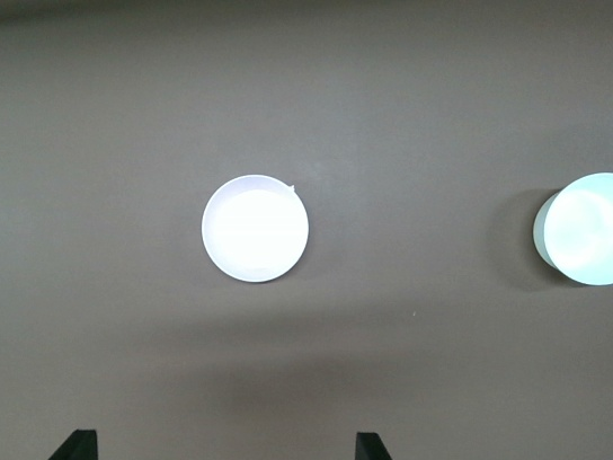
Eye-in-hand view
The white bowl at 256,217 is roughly 125 millimeters across.
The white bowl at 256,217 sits 531 millimeters from the camera.
